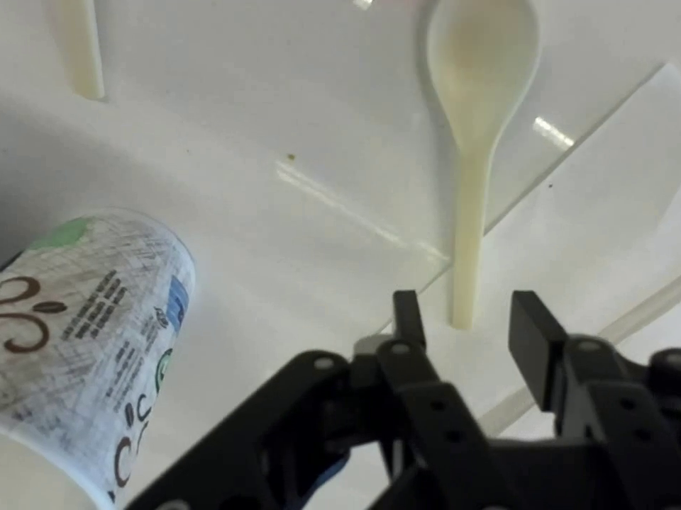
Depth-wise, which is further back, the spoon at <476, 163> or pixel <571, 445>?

The spoon at <476, 163> is farther.

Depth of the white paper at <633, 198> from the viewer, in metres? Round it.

Depth: 0.20 metres.

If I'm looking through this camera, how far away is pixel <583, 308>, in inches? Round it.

I'd say 9 inches.

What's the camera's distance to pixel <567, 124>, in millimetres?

Somewhere near 185 millimetres.

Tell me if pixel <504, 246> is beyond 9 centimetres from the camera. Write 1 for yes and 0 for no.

1

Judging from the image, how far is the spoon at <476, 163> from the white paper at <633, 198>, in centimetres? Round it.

Roughly 6 centimetres.

